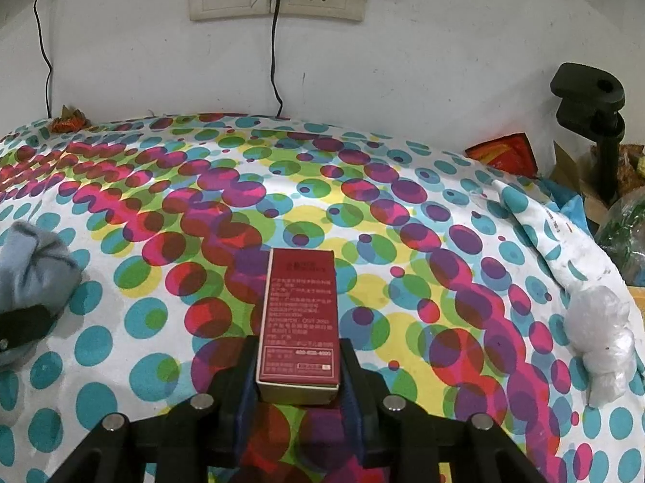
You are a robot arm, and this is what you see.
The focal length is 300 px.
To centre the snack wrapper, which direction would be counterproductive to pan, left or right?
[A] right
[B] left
A
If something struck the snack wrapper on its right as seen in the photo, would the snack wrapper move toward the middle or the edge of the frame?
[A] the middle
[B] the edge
B
